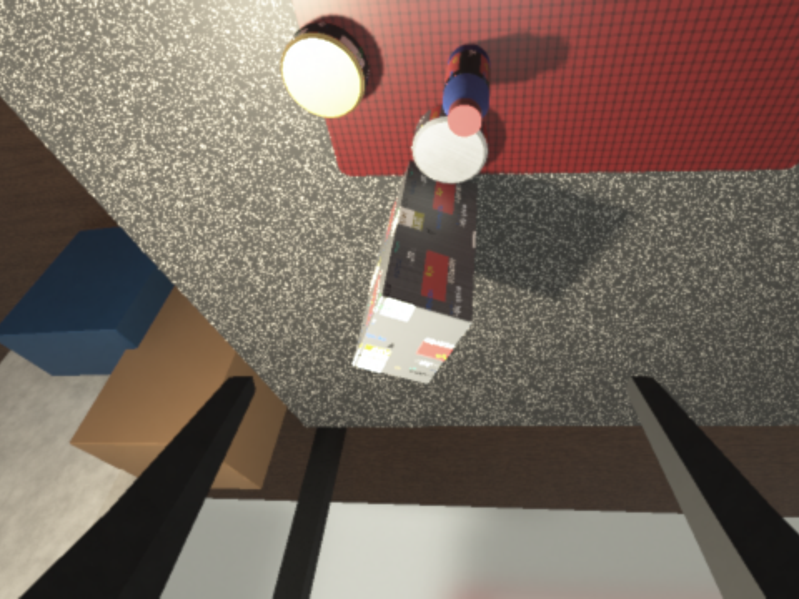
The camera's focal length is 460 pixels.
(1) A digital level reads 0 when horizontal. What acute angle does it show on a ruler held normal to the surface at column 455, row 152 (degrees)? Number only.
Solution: 90
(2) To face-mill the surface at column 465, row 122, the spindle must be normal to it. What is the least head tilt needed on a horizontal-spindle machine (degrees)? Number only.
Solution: 90
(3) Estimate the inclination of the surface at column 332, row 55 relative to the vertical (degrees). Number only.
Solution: 89
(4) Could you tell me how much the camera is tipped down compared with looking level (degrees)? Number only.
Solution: 39
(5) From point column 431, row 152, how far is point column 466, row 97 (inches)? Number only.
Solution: 5
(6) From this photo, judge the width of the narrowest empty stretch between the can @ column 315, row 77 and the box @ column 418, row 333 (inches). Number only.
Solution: 4
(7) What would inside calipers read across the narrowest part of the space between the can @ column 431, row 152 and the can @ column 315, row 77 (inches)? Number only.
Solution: 3
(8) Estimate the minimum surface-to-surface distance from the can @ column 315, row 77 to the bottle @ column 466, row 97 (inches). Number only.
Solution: 3
